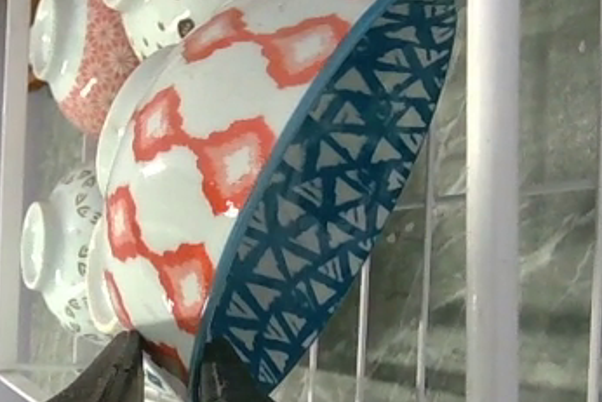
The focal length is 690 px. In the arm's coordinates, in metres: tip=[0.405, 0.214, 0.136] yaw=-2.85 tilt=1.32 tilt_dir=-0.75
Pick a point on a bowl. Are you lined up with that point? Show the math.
Bowl: pixel (275, 136)
Spot straight below the gripper: (567, 342)
Gap right in the picture ≈ 0.038 m (measured in the arm's xy plane; from this camera angle, the point appears left of the landing spot)
Gap up in the picture ≈ 0.036 m
Picture right, in the arm's axes = (cos(yaw), sin(yaw)) = (cos(-2.85), sin(-2.85)) = (-0.958, -0.287)
Picture up, in the arm's axes = (-sin(yaw), cos(yaw)) = (0.287, -0.958)
Move = gap right × picture right + gap up × picture up = 0.038 × (-0.958, -0.287) + 0.036 × (0.287, -0.958) = (-0.026, -0.045) m
Goal = tip + move = (0.405, 0.214) + (-0.026, -0.045) = (0.379, 0.169) m
Length of the move = √((-0.026)² + (-0.045)²) = 0.052 m
Lined up (within 0.02 m)? 0.052 ≥ 0.02, so no
